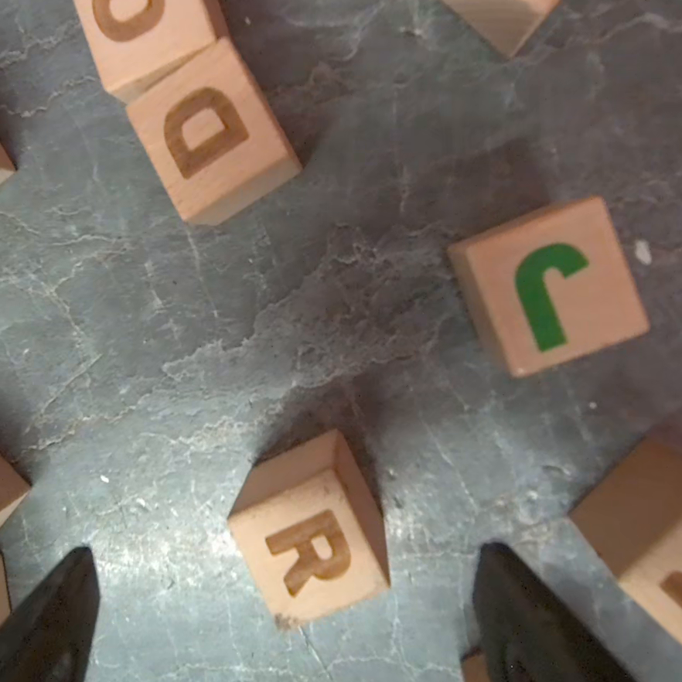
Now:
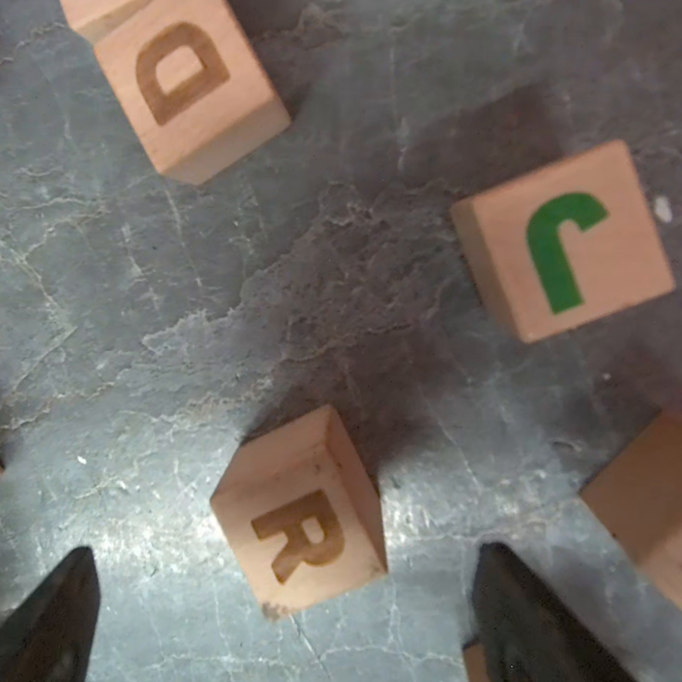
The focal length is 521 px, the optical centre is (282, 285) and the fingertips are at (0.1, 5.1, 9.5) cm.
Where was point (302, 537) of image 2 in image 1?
[312, 553]
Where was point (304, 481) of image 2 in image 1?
[313, 501]
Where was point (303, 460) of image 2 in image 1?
[312, 481]
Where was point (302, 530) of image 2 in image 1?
[312, 547]
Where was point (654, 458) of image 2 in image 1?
[633, 483]
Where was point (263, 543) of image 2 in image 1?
[276, 559]
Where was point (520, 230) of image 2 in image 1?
[509, 275]
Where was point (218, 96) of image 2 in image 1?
[238, 153]
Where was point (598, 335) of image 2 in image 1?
[584, 367]
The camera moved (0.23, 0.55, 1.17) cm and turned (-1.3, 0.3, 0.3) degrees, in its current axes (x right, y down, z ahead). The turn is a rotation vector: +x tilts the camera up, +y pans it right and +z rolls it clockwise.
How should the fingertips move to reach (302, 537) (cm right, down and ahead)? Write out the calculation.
In image 1: (312, 553)
Lens distortion: small
Corrected for the turn = (312, 553) rotated by (1.3, -0.3, -0.3) degrees = (310, 538)
Shift in x = 310 - 302 = 8 px, too small to triangulate
Depth ≈ 11.6 cm
Right of the camera ≈ 0.5 cm
Down from the camera ≈ 5.2 cm
Offset = (right, down, depth) - fingertips = (0.5, 5.2, 11.6) - (0.1, 5.1, 9.5) = (0.4, 0.1, 2.1) cm
Would closing now pinch that exact spot? no
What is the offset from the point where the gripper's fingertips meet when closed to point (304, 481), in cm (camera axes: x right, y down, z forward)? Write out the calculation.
In image 1: (313, 501)
Lens distortion: small
Corrected for the turn = (313, 501) rotated by (1.3, -0.3, -0.3) degrees = (311, 487)
Shift in x = 311 - 304 = 7 px, too small to triangulate
Depth ≈ 11.5 cm
Right of the camera ≈ 0.5 cm
Down from the camera ≈ 4.0 cm
Offset = (right, down, depth) - fingertips = (0.5, 4.0, 11.5) - (0.1, 5.1, 9.5) = (0.4, -1.1, 2.0) cm
Would closing now pinch that exact spot? no
